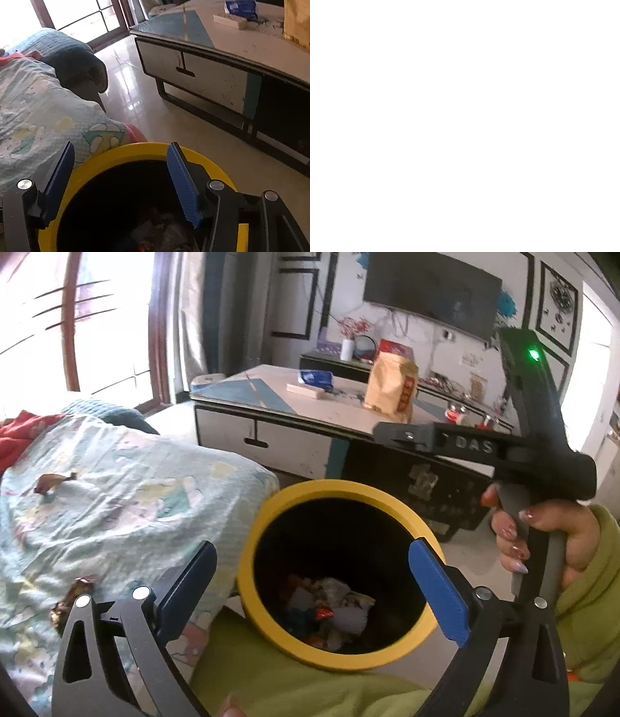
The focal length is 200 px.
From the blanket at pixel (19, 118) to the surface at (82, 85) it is 25 inches.
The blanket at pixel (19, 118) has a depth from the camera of 13 inches.
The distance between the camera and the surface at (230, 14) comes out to 29 inches.
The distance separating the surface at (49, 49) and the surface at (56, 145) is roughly 32 inches.
